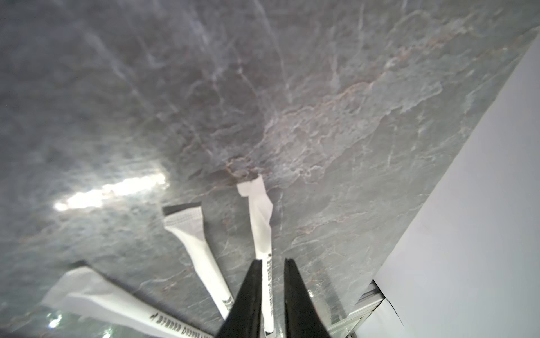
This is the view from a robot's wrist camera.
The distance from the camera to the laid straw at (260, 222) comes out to 0.091 metres.
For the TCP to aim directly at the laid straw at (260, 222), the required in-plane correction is 0.006 metres left and 0.024 metres up.
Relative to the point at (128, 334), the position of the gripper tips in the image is higher.
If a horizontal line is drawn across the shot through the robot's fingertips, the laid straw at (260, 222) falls above it.
